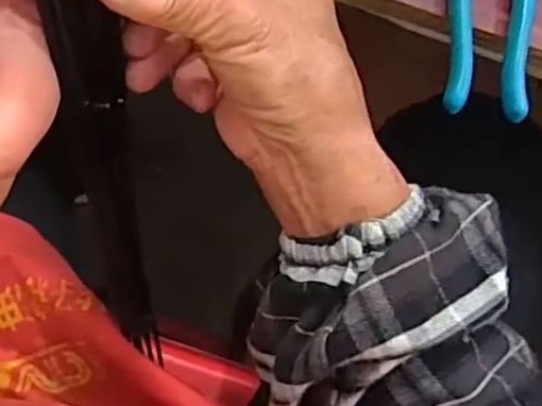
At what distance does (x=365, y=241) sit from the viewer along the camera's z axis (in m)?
0.252

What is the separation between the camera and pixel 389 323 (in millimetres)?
240

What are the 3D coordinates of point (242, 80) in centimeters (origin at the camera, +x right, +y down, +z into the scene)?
(-1.0, -4.4, 23.8)

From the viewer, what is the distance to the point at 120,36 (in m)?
0.251

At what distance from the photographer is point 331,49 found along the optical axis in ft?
0.803

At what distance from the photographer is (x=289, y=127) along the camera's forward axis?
0.245m

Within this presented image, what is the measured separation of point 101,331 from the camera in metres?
0.393

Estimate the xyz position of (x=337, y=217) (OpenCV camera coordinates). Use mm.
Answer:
(24, 5, 256)

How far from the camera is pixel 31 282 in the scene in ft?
1.373

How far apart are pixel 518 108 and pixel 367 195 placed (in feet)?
0.349

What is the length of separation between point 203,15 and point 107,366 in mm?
248

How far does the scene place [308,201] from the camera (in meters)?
0.261

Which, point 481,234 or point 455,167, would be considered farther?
point 455,167

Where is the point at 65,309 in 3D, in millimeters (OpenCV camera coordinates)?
(-126, 65, 404)

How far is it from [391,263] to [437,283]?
0.019 m

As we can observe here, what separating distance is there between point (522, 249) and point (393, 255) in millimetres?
1192

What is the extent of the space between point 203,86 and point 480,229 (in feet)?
0.395

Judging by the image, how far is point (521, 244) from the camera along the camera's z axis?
1.355 m

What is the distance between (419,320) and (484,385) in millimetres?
39
